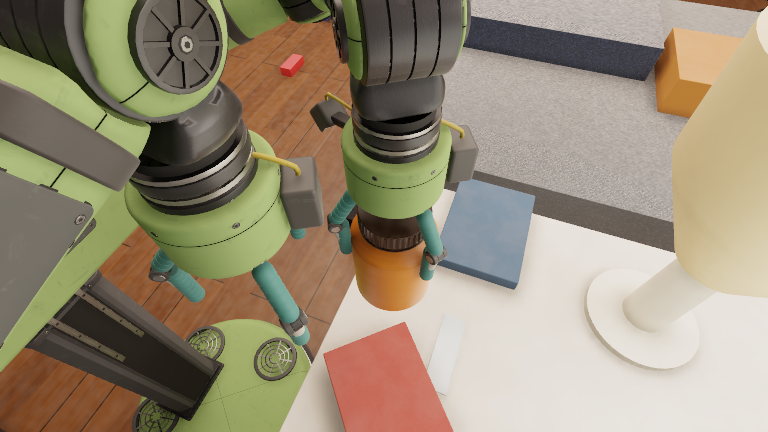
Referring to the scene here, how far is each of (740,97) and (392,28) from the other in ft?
1.10

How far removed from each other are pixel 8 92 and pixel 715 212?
499 mm

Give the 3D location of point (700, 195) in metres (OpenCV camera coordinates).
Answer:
(0.315, -0.020, 0.378)

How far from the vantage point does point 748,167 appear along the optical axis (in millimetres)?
326

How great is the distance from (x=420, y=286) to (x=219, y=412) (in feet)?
3.40

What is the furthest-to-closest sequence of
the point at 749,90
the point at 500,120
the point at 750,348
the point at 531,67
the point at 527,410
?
the point at 531,67 > the point at 500,120 > the point at 750,348 > the point at 527,410 > the point at 749,90

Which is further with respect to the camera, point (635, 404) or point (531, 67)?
point (531, 67)

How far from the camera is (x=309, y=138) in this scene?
7.255 feet

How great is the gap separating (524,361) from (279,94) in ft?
7.53

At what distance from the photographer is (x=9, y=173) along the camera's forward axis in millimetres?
114

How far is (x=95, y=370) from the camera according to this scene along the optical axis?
778mm

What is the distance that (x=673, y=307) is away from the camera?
1.855 feet

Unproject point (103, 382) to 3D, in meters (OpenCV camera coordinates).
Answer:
(-1.045, 0.620, 1.416)

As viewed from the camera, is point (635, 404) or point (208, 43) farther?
point (635, 404)

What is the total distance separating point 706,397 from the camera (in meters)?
0.59

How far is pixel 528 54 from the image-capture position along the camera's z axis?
1.63 meters

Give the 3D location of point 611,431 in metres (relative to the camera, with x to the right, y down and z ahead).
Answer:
(0.339, 0.321, 0.566)

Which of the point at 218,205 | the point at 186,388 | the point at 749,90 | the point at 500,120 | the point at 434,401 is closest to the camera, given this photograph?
the point at 218,205

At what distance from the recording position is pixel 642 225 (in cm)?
117.5

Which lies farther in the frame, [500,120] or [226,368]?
[500,120]

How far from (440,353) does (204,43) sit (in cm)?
59.4

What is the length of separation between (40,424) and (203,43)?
72.00 inches

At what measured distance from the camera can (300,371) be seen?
3.971 feet
